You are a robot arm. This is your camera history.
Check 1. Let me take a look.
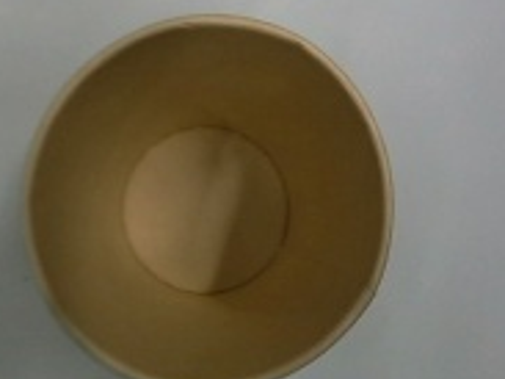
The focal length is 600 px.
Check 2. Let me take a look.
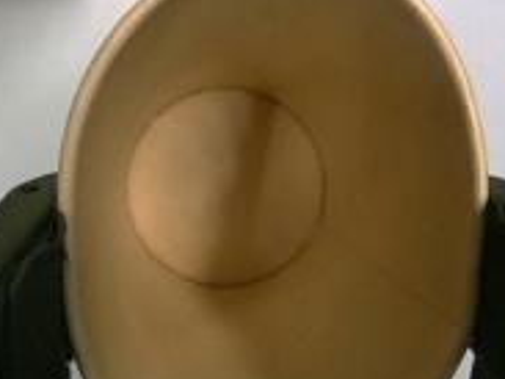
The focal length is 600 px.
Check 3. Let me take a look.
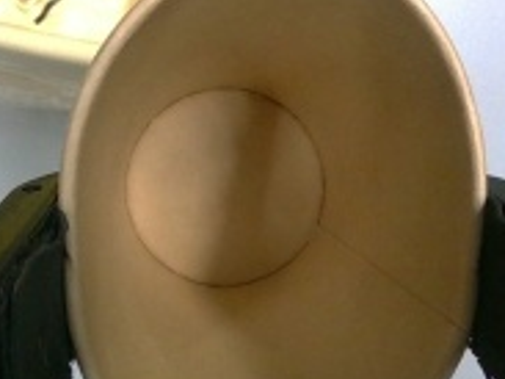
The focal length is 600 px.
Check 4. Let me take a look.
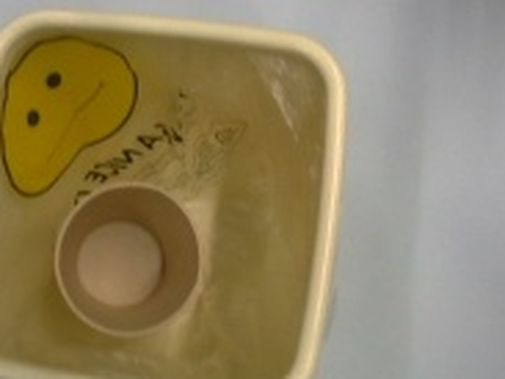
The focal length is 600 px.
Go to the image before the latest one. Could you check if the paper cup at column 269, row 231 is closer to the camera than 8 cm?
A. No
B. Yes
A
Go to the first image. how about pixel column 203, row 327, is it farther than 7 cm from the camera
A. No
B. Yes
B
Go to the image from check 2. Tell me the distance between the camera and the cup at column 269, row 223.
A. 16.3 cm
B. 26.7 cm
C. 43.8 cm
A
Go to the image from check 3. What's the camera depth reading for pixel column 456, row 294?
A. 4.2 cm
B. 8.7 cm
B
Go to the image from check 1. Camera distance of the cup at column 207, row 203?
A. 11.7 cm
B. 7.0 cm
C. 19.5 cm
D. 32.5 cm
C
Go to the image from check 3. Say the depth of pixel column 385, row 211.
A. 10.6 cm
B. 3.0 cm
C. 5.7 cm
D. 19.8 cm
A
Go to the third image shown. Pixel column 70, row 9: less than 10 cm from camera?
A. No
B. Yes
A
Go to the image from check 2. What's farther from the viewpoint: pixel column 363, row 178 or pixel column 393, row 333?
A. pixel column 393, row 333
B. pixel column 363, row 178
B
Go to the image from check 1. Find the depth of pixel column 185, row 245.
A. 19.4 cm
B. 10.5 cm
A
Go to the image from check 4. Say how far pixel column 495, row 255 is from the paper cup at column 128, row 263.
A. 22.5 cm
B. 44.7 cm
A
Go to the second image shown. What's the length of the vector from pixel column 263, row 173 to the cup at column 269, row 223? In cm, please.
1.4 cm.
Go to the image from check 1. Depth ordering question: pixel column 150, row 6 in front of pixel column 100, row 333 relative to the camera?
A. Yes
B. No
B
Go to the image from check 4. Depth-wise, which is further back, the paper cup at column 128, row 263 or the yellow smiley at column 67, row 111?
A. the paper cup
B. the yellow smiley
A
